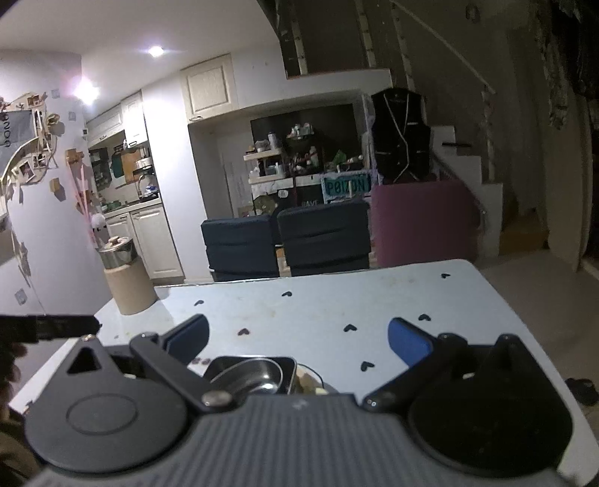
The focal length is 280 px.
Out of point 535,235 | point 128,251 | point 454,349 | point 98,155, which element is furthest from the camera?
point 98,155

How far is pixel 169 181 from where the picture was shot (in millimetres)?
2284

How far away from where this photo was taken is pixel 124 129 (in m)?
2.16

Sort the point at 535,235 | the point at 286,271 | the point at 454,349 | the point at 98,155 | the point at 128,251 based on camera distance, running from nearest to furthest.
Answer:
1. the point at 454,349
2. the point at 128,251
3. the point at 286,271
4. the point at 535,235
5. the point at 98,155

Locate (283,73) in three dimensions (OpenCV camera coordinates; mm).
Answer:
(-129, -1383, 1800)

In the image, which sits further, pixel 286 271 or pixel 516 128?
pixel 516 128

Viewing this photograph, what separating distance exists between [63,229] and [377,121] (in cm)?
211.4

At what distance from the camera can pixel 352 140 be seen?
2.37 meters

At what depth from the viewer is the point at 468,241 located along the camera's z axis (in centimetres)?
200.7

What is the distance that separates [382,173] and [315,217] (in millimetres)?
1107

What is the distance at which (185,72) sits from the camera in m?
1.85

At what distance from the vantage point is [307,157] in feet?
7.41

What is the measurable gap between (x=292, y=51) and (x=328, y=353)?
85.94 inches

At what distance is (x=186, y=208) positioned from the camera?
93.36 inches

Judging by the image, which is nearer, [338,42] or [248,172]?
[338,42]

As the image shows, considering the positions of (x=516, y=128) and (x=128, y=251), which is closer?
(x=128, y=251)

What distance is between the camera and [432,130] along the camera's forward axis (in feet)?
5.98

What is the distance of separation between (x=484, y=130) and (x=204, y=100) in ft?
7.68

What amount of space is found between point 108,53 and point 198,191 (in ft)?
4.74

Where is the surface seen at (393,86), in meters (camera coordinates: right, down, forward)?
(0.701, -1.276, 1.740)

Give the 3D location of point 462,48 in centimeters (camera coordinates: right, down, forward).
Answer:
(138.1, -175.5, 156.6)

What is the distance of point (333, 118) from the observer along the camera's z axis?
2.32 m

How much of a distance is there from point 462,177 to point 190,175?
2308mm
